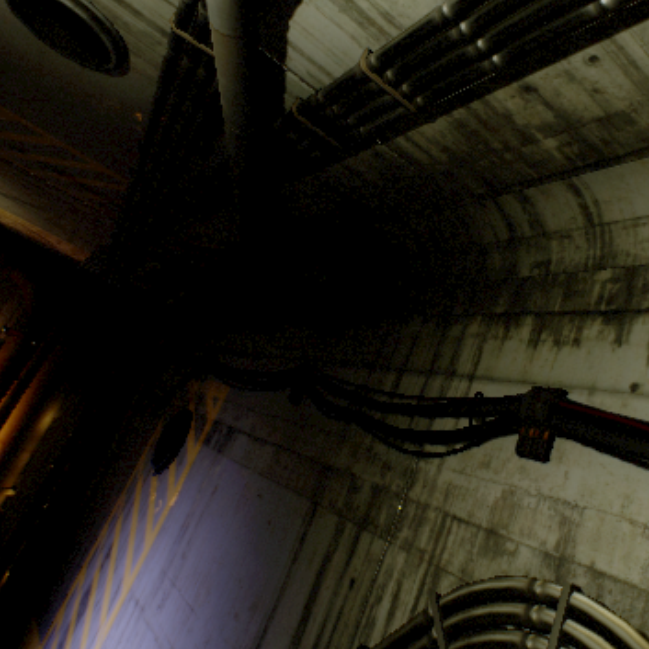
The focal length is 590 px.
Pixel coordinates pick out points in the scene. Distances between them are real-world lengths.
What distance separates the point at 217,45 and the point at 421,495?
9.48 feet

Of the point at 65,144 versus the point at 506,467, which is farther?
the point at 65,144

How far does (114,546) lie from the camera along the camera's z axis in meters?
8.08

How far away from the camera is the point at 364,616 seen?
3723 millimetres

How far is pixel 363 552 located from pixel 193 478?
3.44m

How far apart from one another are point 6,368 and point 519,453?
40.6ft

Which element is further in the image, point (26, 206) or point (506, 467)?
point (26, 206)

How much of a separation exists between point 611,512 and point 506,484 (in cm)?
66

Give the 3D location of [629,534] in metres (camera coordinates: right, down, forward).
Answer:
(1.34, 0.91, 2.52)

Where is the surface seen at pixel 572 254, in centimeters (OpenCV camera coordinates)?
(157, -44, 349)

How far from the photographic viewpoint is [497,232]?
159 inches

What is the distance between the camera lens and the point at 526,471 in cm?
314

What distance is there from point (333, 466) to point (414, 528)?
3.85ft

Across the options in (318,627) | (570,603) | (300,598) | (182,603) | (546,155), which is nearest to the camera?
(570,603)

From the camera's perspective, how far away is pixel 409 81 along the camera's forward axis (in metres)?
2.96

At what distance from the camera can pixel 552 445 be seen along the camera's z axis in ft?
10.0

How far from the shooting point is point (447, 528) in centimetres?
345

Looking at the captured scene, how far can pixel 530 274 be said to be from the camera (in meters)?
3.77

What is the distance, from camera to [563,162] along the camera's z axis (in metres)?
3.15

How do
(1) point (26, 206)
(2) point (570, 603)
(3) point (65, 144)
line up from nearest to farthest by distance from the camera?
(2) point (570, 603), (3) point (65, 144), (1) point (26, 206)

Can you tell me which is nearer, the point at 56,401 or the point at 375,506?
the point at 375,506

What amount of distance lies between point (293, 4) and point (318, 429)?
340 centimetres

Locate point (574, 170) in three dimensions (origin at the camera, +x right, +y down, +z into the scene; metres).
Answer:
(1.46, -0.90, 3.17)
